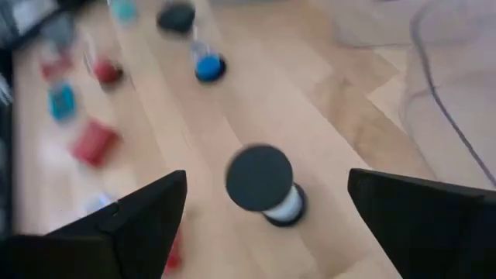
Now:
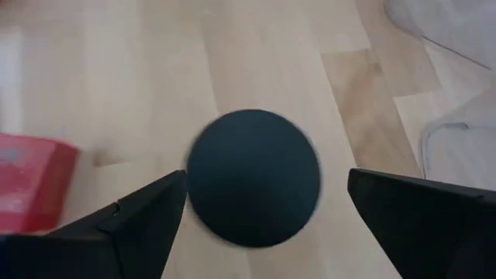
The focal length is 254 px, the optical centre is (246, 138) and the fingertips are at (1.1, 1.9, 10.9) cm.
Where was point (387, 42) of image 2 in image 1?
[346, 61]
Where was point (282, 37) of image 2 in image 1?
[271, 91]
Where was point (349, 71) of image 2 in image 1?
[326, 93]
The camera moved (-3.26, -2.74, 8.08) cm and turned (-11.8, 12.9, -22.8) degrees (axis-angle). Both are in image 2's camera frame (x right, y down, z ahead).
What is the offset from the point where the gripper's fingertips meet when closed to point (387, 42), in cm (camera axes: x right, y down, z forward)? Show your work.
Match in image 1: (346, 61)
Lens distortion: small
Without the rotation = (346, 61) rotated by (11.8, -12.9, 22.8) degrees = (322, 44)
Shift in x = 322 - 387 = -65 px
Pixels from centre = 322 - 246 = 76 px
Depth = (focal length · move right - pixels from centre · move ahead) / shift = (254 · (-3.26) - 76 · 8.08) / (-65) = (-828.04 - 614.08) / (-65) = -1442.12 / (-65) = 22.2 cm
Right of the camera ≈ 12.5 cm
Down from the camera ≈ -8.6 cm
Offset = (right, down, depth) - fingertips = (12.5, -8.6, 22.2) - (1.1, 1.9, 10.9) = (11.4, -10.5, 11.3) cm
Would closing now pinch that exact spot? no
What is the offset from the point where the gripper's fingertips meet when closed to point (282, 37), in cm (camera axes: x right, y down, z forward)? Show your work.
Match in image 1: (271, 91)
Lens distortion: small
Without the rotation = (271, 91) rotated by (11.8, -12.9, 22.8) degrees = (243, 38)
Shift in x = 243 - 282 = -39 px
Pixels from centre = 243 - 246 = -3 px
Depth = (focal length · move right - pixels from centre · move ahead) / shift = (254 · (-3.26) - (-3) · 8.08) / (-39) = (-828.04 - (-24.24)) / (-39) = -803.8 / (-39) = 20.6 cm
Right of the camera = (x - centre x) · depth / focal length = (282 - 246) · 20.6 / 254 = 2.9 cm
Down from the camera = (y - centre y) · depth / focal length = (37 - 138) · 20.6 / 254 = -8.2 cm
Offset = (right, down, depth) - fingertips = (2.9, -8.2, 20.6) - (1.1, 1.9, 10.9) = (1.8, -10.1, 9.7) cm
Would closing now pinch that exact spot? no
